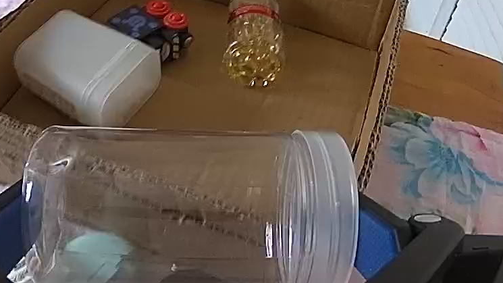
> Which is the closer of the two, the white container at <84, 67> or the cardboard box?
the white container
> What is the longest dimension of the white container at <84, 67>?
9.3 cm
